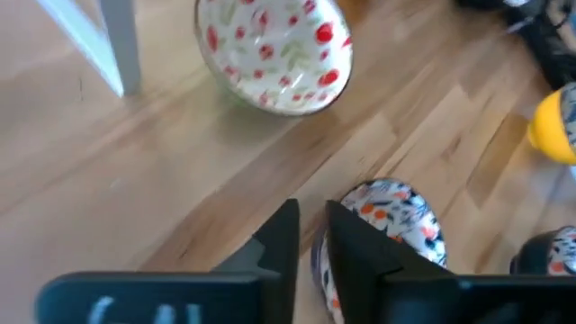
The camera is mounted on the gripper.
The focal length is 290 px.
fingertips to the strawberry-patterned bowl located at (274, 44) along approach axis:
178 mm.
wrist-cam vertical offset from the tool axis to the strawberry-patterned bowl located at (274, 44):
Up: 67 mm.
the strawberry-patterned bowl located at (274, 44) left-right relation to gripper:
Left.
